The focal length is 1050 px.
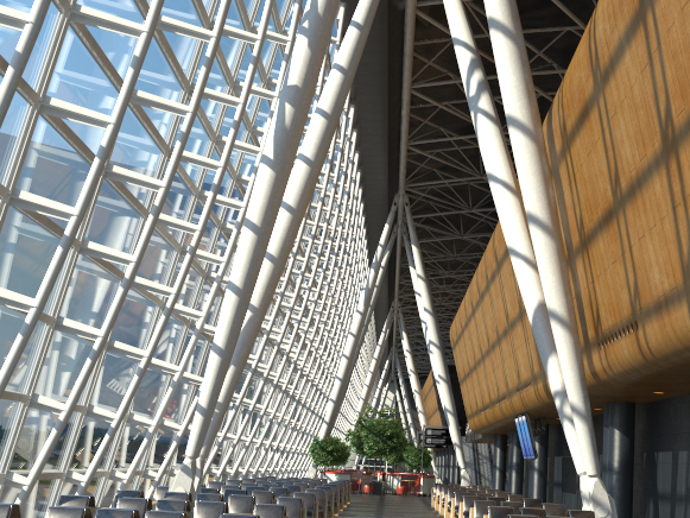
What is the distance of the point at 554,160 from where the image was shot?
1880cm

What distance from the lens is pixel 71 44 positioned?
42.4 ft

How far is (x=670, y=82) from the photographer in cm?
1198

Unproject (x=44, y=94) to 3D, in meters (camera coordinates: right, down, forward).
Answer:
(-3.41, -1.84, 12.32)

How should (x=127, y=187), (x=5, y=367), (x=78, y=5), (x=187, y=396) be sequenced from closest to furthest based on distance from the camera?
1. (x=5, y=367)
2. (x=78, y=5)
3. (x=127, y=187)
4. (x=187, y=396)

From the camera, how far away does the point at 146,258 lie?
18354 mm

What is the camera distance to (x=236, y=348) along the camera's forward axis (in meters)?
20.5

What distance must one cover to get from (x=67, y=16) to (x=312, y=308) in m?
24.3

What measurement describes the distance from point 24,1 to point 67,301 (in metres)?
4.86

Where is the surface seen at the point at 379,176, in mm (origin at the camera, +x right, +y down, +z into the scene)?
(1520, -3556, 46746)

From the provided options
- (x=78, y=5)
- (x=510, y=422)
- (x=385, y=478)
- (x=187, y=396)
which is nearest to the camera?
(x=78, y=5)

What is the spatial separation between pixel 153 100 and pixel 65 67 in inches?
86.3

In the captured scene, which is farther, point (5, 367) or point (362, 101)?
point (362, 101)

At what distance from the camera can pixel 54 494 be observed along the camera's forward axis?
657 inches

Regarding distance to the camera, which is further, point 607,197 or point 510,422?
point 510,422

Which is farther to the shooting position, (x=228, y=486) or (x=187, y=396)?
(x=187, y=396)

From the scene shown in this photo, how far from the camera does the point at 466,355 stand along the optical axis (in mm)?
41913

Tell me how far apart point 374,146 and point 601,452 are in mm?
19542

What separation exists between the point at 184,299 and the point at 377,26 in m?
12.8

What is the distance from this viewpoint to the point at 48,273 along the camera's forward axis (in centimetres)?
1184

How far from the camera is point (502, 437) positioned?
45.4 metres

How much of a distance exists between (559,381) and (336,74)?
26.5 feet

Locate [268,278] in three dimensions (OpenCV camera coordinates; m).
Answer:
(-1.52, 0.41, 21.07)
